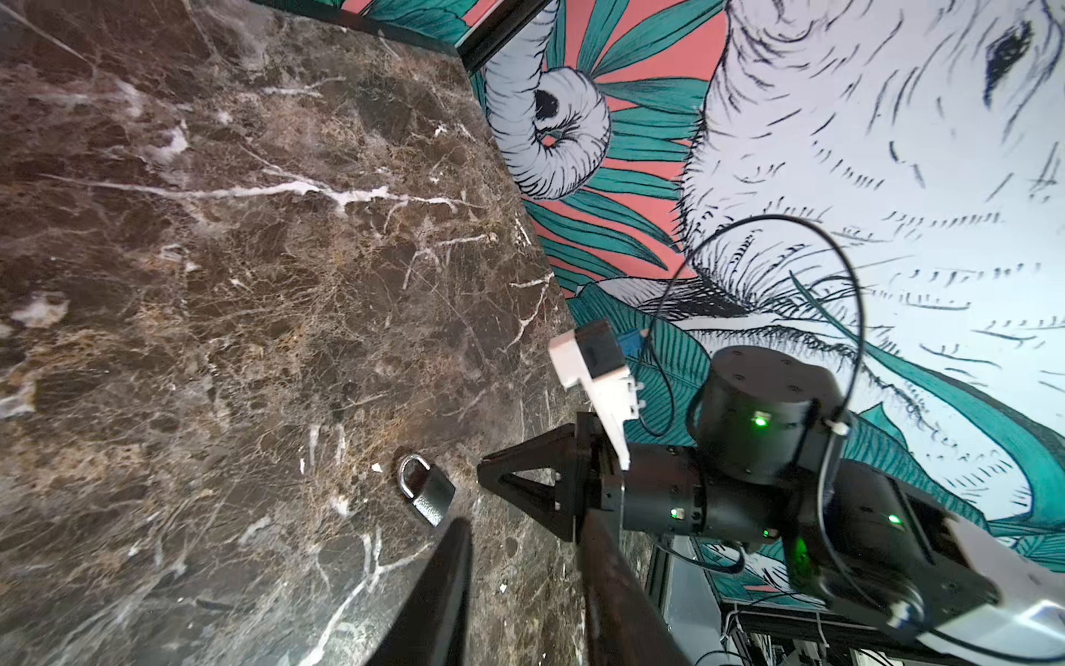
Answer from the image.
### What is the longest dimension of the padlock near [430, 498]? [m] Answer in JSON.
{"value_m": 0.048}

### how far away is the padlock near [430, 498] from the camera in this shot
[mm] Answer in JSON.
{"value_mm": 275}

